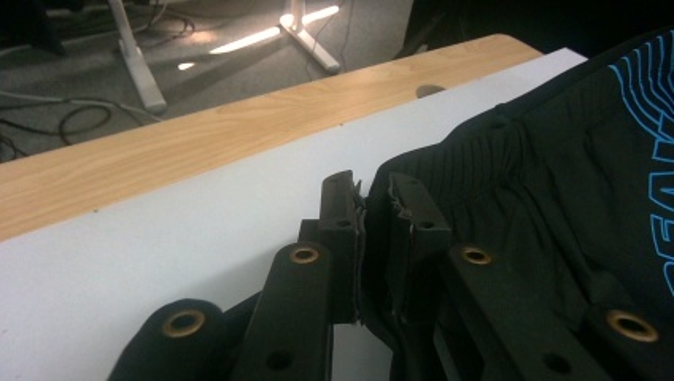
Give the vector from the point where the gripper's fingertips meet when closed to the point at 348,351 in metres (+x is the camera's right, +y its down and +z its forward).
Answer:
(-0.003, 0.076, 0.065)

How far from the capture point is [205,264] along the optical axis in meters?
0.210

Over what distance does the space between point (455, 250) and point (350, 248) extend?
24 mm

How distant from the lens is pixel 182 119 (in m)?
0.324

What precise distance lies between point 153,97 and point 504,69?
3.832 ft

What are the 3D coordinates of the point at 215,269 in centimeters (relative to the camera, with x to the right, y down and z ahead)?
(-7.4, 4.7, 20.9)

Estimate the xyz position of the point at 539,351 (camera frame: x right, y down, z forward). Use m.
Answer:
(0.029, 0.023, 0.048)

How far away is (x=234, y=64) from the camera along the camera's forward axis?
4.825 feet

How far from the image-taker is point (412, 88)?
16.16 inches

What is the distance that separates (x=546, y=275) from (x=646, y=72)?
16.3cm

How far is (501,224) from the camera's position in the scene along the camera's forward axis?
24.3cm

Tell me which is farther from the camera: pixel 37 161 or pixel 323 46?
pixel 323 46

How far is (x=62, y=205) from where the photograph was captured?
0.246 meters

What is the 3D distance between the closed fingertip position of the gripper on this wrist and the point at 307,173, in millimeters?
161

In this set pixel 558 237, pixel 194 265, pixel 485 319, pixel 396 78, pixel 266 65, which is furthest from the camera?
pixel 266 65

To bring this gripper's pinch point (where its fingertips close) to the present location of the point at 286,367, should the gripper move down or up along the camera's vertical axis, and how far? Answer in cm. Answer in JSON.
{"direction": "down", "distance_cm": 1.8}

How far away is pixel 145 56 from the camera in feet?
4.660

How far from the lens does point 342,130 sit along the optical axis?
12.16 inches

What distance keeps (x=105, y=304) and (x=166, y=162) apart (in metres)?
0.132

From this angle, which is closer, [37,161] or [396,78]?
[37,161]

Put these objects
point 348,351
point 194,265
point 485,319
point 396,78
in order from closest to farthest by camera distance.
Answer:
point 485,319 → point 348,351 → point 194,265 → point 396,78

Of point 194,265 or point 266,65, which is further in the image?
point 266,65

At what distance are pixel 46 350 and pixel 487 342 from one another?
210 millimetres

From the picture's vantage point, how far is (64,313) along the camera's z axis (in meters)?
0.181

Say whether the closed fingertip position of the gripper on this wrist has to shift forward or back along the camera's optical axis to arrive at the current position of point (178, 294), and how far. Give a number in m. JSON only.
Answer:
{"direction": "forward", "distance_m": 0.082}

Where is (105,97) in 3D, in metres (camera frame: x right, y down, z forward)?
(-0.829, -0.335, 1.227)

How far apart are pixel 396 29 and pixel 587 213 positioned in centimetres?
188.1
